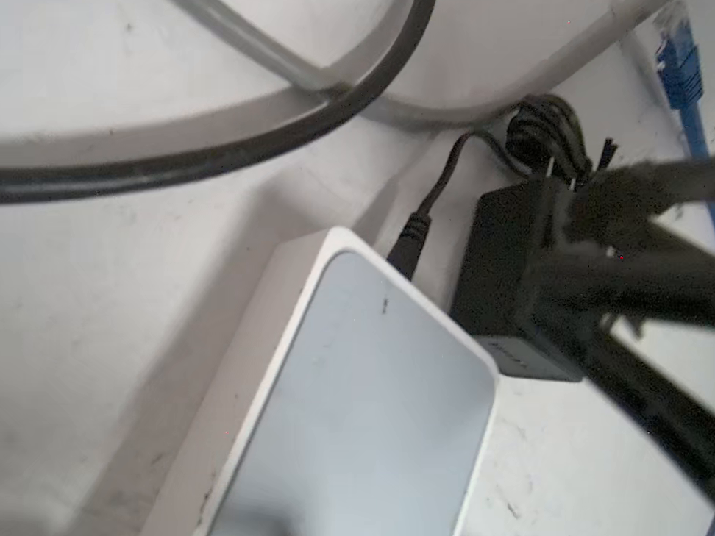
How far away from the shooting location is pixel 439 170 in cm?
17.1

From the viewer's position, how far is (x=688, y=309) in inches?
4.15

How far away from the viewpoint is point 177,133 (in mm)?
111

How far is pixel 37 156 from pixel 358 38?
9.7cm

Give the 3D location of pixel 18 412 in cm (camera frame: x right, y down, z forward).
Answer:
(-6.6, 2.6, 8.3)

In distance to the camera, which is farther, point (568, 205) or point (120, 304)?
point (568, 205)

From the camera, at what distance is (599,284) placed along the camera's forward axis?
0.11 metres

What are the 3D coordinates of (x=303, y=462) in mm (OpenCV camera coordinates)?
(-12, 38, 102)

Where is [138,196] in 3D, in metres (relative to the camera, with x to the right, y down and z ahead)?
(-0.048, -0.015, 0.103)

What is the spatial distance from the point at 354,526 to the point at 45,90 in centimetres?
10.9

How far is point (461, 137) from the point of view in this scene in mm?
178

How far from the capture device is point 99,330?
0.311 ft

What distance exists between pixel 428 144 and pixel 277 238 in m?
0.07

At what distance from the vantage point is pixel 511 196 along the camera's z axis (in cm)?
17.2

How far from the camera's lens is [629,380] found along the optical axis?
4.59 inches

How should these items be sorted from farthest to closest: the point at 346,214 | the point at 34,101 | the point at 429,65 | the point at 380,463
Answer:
1. the point at 429,65
2. the point at 346,214
3. the point at 380,463
4. the point at 34,101

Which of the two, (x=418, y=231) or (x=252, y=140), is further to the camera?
(x=418, y=231)

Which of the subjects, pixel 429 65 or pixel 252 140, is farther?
pixel 429 65

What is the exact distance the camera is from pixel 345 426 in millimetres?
109

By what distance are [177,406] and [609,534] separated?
0.635 ft

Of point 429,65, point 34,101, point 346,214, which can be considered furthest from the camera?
point 429,65

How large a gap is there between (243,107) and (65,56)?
42 mm
